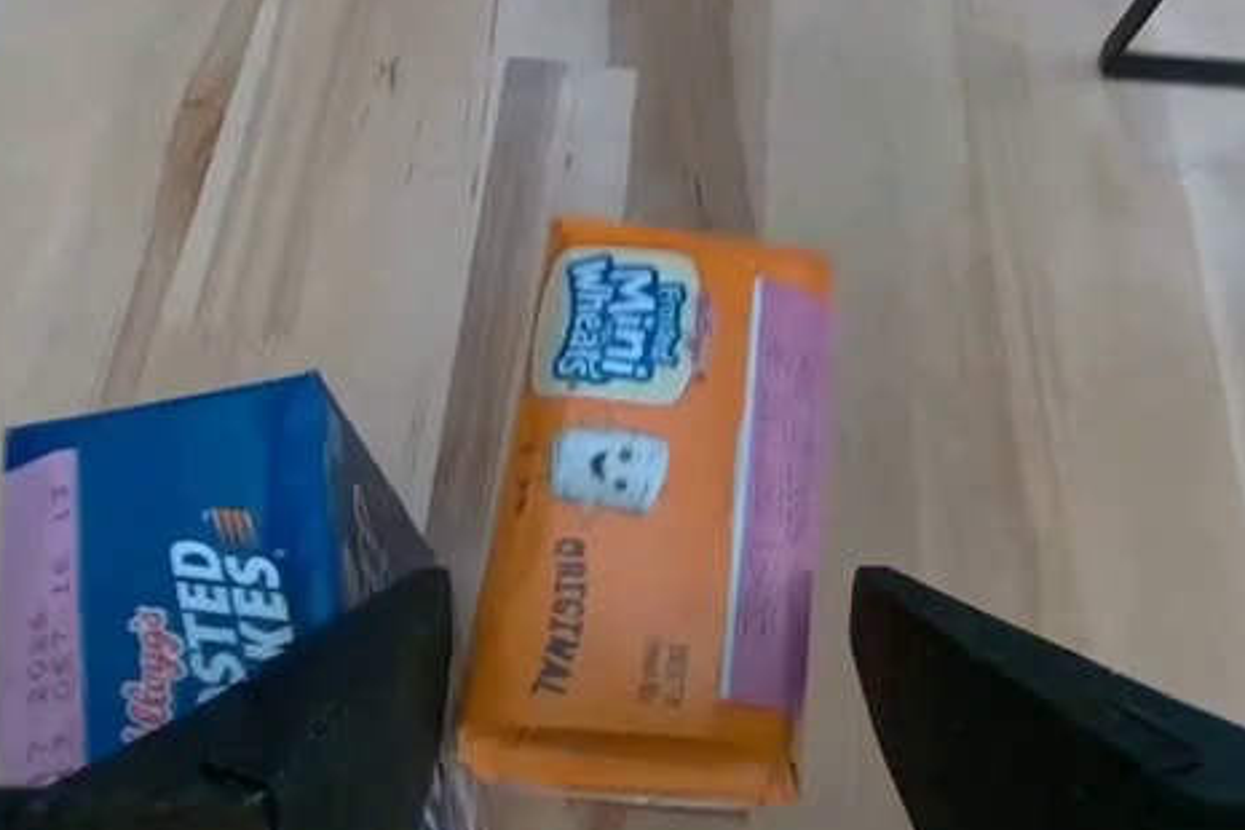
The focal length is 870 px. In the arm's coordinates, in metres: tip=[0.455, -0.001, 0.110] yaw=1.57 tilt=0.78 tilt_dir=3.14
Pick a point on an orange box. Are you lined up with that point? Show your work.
Orange box: at (643, 510)
Going straight down, the gripper lands at: (663, 600)
Offset right in the picture ≈ -0.003 m
Offset up in the picture ≈ 0.008 m
Picture right, in the arm's axes = (cos(yaw), sin(yaw)) = (cos(1.57), sin(1.57)) = (0.001, 1.000)
Picture up, in the arm's axes = (-sin(yaw), cos(yaw)) = (-1.000, 0.001)
Move = offset right × picture right + offset up × picture up = -0.003 × (0.001, 1.000) + 0.008 × (-1.000, 0.001) = (-0.008, -0.003) m
Target = tip + move = (0.455, -0.001) + (-0.008, -0.003) = (0.447, -0.004) m
Distance to move = √((-0.008)² + (-0.003)²) = 0.009 m
Lined up (within 0.02 m)? 0.009 < 0.02, so yes
